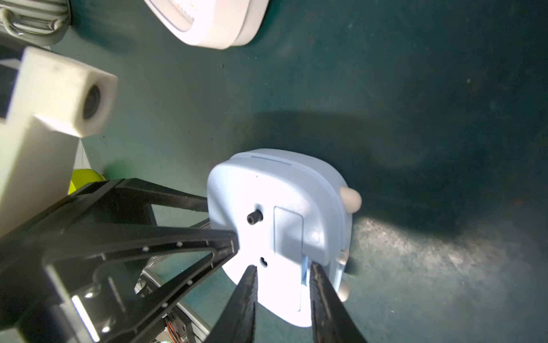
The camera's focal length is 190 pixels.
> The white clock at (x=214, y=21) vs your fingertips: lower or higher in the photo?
higher
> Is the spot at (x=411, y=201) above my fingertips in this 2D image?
yes
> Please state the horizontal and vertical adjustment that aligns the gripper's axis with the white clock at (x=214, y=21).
3.3cm to the left / 10.6cm up
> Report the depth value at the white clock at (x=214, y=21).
around 9.5cm
